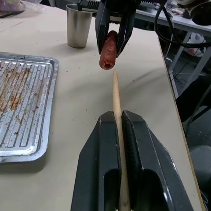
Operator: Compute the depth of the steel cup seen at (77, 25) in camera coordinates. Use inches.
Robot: 15.5 in
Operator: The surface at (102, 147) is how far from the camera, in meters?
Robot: 0.066 m
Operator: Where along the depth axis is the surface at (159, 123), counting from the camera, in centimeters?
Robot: 26.3 cm
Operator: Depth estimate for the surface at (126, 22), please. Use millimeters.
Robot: 194 mm
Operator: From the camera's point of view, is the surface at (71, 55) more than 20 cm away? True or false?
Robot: True
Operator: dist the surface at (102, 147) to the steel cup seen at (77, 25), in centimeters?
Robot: 38.7 cm
